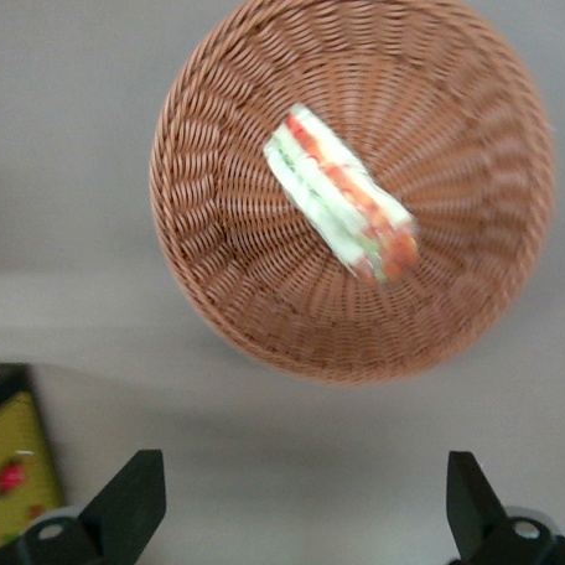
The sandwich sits 181 mm from the gripper's fingertips.
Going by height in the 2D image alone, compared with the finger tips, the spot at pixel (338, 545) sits lower.
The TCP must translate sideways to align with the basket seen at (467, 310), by 112 mm right.
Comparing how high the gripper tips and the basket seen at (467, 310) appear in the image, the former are lower.
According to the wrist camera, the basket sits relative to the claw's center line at 9 mm up.
